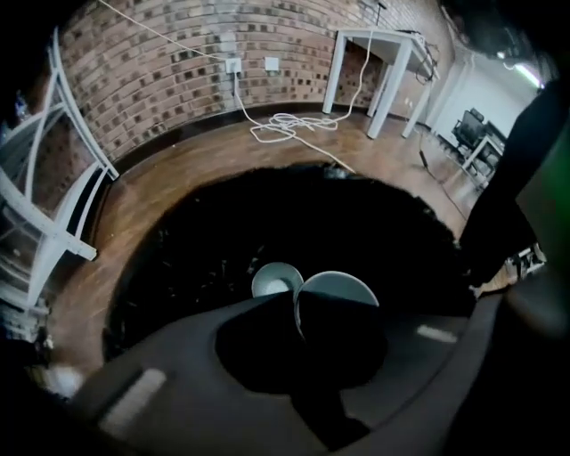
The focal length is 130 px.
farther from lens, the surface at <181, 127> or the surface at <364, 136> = The surface at <364, 136>
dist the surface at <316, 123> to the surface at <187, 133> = 80 centimeters
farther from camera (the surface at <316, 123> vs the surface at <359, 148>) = The surface at <316, 123>
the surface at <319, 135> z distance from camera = 65 centimeters
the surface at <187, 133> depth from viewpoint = 57 centimeters
